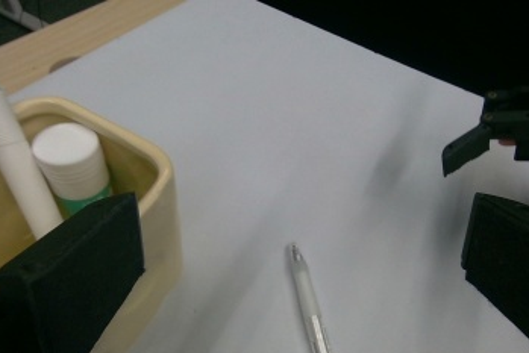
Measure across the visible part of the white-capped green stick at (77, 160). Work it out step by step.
Physical size ≈ 2.6 cm
Edges: (45, 177), (102, 149)
Apparent size = sqrt((102 - 45)^2 + (177 - 149)^2) = 64 px
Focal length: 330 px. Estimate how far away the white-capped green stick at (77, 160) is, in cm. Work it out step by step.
Depth = focal length * physical size / apparent size = 330 * 2.6 / 64 = 13.4 cm
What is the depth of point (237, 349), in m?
0.20
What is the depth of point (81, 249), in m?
0.06
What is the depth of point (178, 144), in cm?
28.8
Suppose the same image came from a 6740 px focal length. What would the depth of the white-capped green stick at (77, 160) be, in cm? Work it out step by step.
Depth = focal length * physical size / apparent size = 6740 * 2.6 / 64 = 273.8 cm
